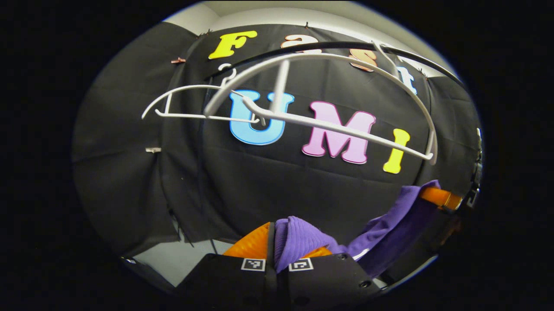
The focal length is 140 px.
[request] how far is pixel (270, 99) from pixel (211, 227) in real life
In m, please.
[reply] I'd say 1.069 m.
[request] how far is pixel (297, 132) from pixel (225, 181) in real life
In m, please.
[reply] I'd say 0.498 m.
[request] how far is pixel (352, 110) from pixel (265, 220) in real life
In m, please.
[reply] I'd say 0.869 m.
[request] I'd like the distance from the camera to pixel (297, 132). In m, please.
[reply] Estimated at 0.621 m.
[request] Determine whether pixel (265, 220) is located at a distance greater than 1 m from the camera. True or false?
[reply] false
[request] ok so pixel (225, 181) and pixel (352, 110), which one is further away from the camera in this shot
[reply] It's pixel (225, 181).
